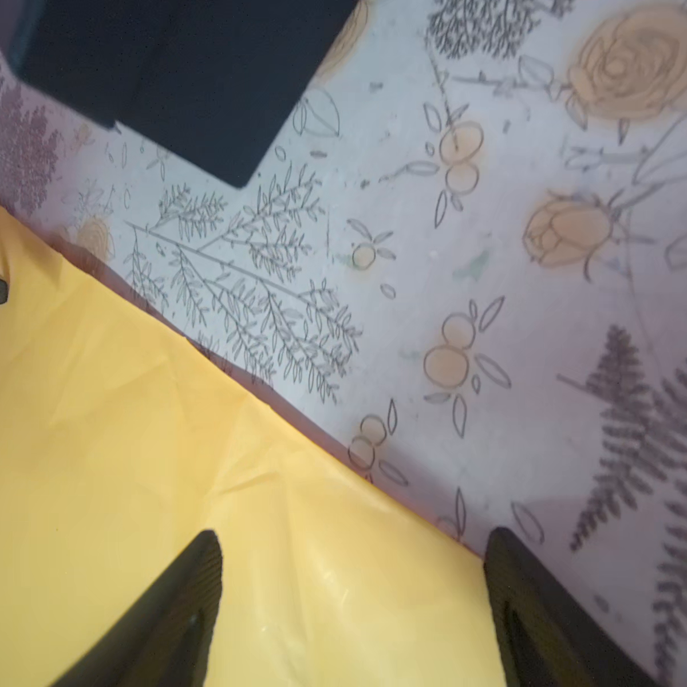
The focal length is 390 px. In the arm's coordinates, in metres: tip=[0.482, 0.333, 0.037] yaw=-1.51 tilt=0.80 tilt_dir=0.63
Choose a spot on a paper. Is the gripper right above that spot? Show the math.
Paper: pixel (91, 447)
Spot straight below the gripper: (392, 534)
Offset right in the picture ≈ -0.166 m
Offset up in the picture ≈ 0.016 m
Picture right, in the arm's axes = (cos(yaw), sin(yaw)) = (cos(-1.51), sin(-1.51)) = (0.061, -0.998)
Picture up, in the arm's axes = (-sin(yaw), cos(yaw)) = (0.998, 0.061)
Move = offset right × picture right + offset up × picture up = -0.166 × (0.061, -0.998) + 0.016 × (0.998, 0.061) = (0.006, 0.167) m
Target = tip + move = (0.482, 0.333) + (0.006, 0.167) = (0.488, 0.500) m
Distance to move = √(0.006² + 0.167²) = 0.167 m
Lined up (within 0.02 m)? 0.167 ≥ 0.02, so no
